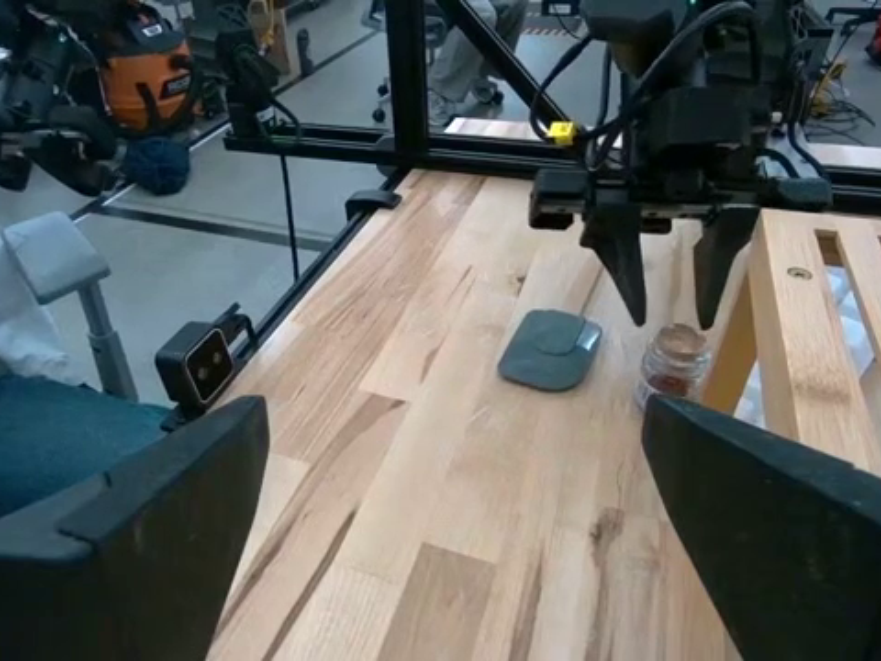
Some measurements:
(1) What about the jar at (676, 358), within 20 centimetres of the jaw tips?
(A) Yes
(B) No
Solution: B
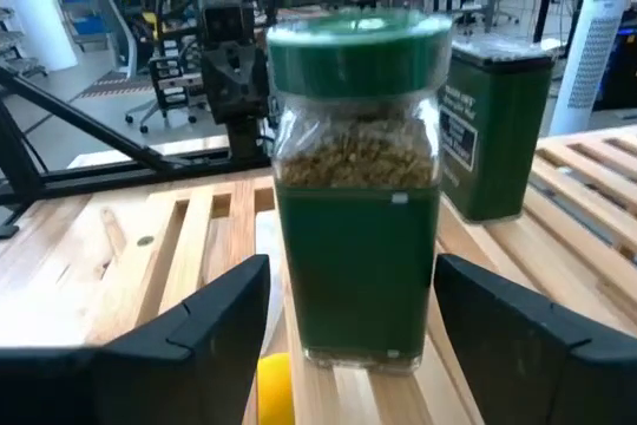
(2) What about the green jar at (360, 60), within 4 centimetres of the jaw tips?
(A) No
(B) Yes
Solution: A
